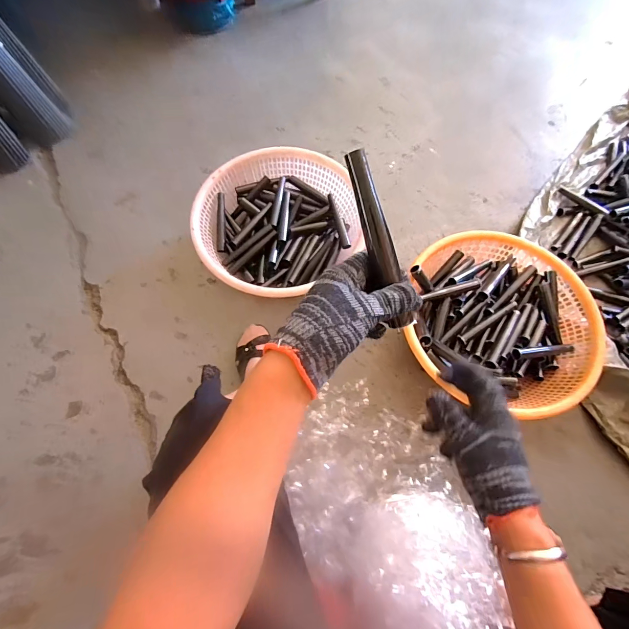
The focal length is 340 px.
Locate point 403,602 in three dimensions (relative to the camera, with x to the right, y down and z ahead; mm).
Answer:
(122, 397, 465)

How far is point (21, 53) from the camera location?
908 mm

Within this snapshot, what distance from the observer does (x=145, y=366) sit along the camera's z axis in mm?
769

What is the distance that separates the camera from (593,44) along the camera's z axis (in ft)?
4.052

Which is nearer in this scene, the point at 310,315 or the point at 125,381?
the point at 310,315

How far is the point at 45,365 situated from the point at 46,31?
119.8 cm

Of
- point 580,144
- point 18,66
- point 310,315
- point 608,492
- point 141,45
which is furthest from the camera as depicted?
point 141,45

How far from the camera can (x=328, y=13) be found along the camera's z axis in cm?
125.4

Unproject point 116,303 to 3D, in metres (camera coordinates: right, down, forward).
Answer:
(-0.487, -0.027, 0.828)

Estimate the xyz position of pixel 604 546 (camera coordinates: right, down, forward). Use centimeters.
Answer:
(56.7, 45.4, 65.8)

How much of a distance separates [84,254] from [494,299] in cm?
101.7

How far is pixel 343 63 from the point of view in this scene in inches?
45.96

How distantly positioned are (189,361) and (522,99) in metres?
1.357

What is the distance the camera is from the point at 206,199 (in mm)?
807

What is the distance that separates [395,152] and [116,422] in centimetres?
103.3

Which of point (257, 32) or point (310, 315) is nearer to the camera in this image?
point (310, 315)

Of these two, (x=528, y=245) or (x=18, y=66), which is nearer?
(x=528, y=245)

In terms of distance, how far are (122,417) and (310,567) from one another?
48.2 centimetres

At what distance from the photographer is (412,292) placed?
10.81 inches

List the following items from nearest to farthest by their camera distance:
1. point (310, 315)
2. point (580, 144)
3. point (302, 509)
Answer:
1. point (310, 315)
2. point (302, 509)
3. point (580, 144)

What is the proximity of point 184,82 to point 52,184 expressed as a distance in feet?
1.701

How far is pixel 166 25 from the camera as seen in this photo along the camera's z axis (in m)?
1.260

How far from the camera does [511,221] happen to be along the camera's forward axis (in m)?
0.929
